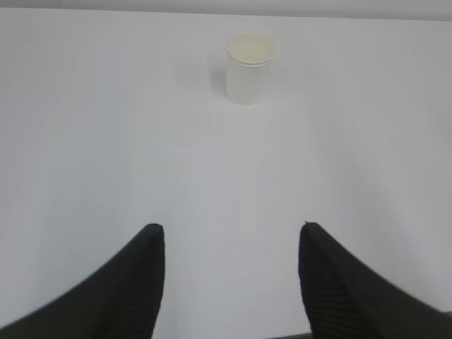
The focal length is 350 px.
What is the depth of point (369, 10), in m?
0.731
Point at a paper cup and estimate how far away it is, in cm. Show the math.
Pixel: (250, 51)
Endpoints: (248, 104), (250, 35)
Size in the image = sqrt((250 - 248)^2 + (104 - 35)^2) = 69 px
Actual size ≈ 9.7 cm
Depth = focal length * actual size / size in the image = 350 * 9.7 / 69 = 49.2 cm
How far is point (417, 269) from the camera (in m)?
0.392
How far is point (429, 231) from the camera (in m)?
0.423
